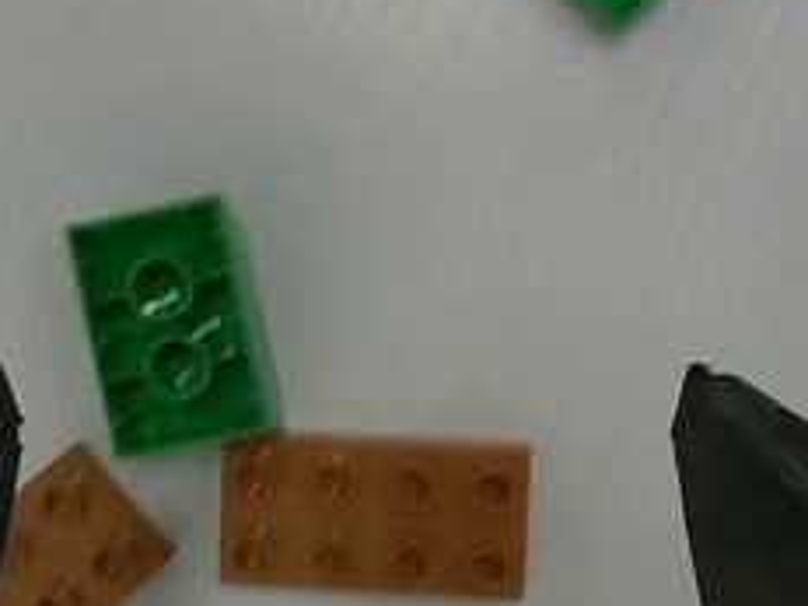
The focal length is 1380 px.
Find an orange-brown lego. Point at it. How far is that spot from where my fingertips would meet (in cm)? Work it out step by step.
Where the fingertips would meet: pixel (339, 403), depth ≈ 14.9 cm
Orange-brown lego: pixel (383, 513), depth ≈ 28.0 cm
Forward = object depth − fingertip depth = 28.0 − 14.9 = 13.1 cm
Right of the fingertips ≈ 0.3 cm
Down from the fingertips ≈ 3.9 cm
Total distance = √(forward² + right² + down²) = √(13.1² + 0.3² + 3.9²) = 13.7 cm
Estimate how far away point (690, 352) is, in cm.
28.5
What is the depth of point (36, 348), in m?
0.290
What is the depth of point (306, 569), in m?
0.281
